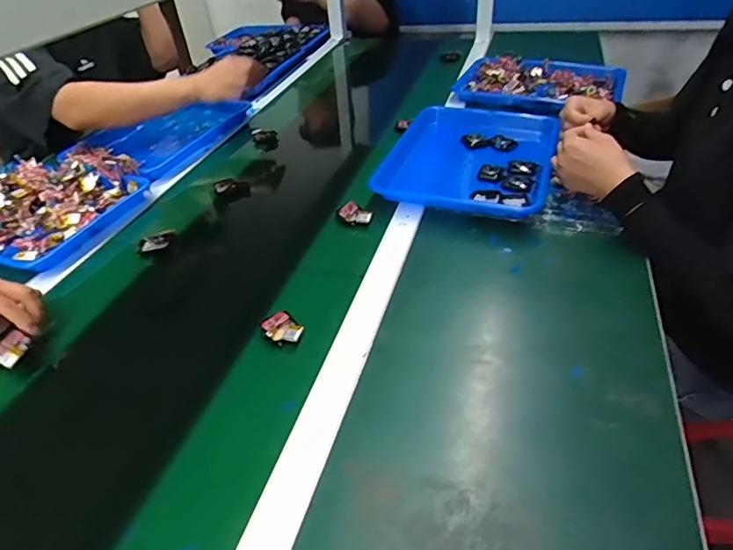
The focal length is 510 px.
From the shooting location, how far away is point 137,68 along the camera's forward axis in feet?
4.24

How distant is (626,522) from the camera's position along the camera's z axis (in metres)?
0.39

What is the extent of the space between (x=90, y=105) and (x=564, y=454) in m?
0.96

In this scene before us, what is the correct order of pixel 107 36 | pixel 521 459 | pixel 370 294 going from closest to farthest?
pixel 521 459, pixel 370 294, pixel 107 36

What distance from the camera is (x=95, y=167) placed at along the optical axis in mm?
849

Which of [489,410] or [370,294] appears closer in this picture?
[489,410]

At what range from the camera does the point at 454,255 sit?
65.5cm

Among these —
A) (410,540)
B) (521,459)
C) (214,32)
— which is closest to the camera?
(410,540)

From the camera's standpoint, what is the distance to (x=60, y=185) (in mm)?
841

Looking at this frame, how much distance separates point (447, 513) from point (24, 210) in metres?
0.77

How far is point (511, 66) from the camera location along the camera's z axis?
3.755 feet

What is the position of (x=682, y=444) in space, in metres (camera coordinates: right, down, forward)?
(0.268, 0.144, 0.429)

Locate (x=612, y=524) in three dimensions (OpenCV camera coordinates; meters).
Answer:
(0.189, 0.191, 0.388)

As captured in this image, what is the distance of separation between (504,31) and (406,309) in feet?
5.03

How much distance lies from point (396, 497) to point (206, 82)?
821mm

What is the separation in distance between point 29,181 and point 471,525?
2.810 feet

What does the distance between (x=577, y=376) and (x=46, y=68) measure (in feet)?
3.35

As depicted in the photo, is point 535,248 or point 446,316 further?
point 535,248

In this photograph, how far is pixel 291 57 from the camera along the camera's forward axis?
131.9 centimetres

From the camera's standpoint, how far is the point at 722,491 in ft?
3.56

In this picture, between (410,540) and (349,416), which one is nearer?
(410,540)

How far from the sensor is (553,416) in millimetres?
469

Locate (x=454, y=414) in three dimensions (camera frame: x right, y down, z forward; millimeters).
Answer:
(83, 131, 476)
